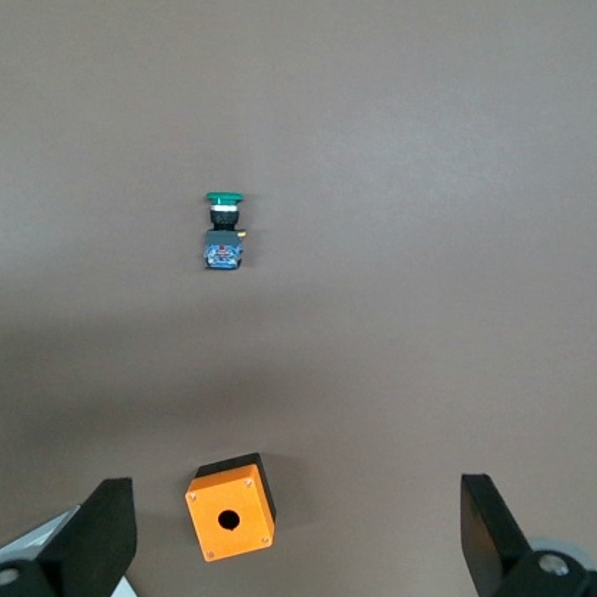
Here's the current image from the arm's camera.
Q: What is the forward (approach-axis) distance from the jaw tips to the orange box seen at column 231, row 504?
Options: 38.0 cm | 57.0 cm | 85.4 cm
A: 38.0 cm
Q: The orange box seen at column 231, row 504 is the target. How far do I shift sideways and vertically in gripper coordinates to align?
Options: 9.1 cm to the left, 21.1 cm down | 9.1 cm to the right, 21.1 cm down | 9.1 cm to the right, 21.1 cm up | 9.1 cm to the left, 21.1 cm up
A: 9.1 cm to the left, 21.1 cm down
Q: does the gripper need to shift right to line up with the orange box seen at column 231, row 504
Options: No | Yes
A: No
